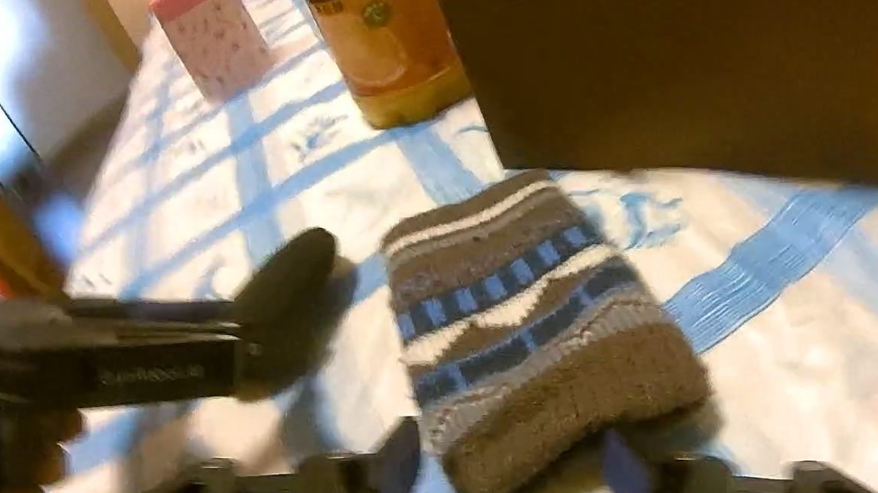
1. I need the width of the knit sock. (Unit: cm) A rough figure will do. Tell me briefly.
Close to 8 cm.
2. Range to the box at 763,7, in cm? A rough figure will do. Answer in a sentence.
I'd say 18 cm.
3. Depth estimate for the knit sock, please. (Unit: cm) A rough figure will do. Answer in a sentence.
It's 18 cm away.
